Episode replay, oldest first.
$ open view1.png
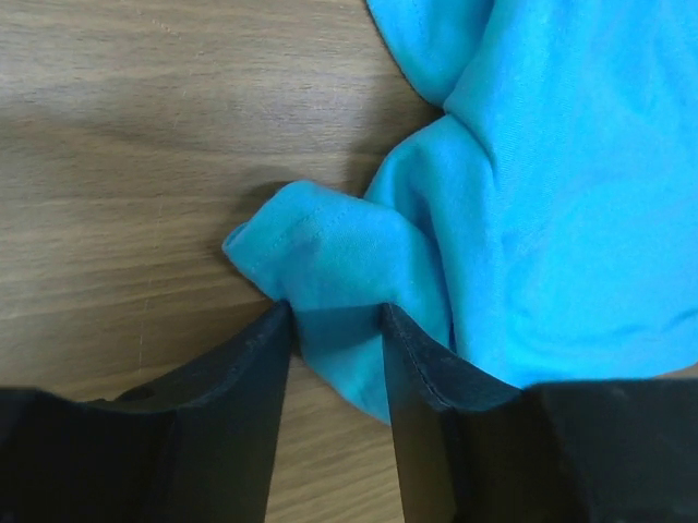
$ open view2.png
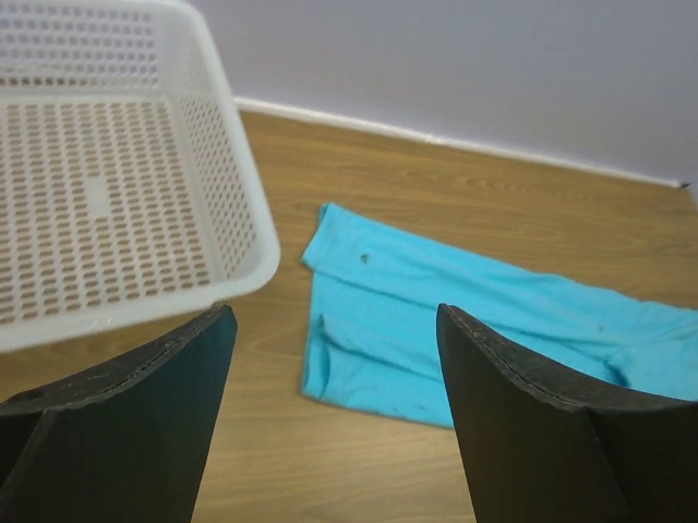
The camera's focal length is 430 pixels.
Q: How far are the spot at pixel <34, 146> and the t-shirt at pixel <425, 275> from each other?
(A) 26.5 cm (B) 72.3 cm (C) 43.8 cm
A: C
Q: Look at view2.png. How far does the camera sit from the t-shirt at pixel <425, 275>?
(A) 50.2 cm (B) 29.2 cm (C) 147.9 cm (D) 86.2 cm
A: A
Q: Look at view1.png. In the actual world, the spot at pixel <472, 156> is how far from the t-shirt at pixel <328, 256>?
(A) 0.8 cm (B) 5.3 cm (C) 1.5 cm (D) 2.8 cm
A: B
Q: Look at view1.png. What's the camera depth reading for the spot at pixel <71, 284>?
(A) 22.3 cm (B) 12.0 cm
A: B
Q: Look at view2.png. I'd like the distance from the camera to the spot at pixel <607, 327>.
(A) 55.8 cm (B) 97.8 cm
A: A
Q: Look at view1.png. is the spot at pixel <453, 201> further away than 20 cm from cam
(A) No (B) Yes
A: A
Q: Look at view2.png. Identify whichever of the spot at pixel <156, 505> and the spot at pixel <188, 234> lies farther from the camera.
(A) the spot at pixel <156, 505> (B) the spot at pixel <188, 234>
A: B
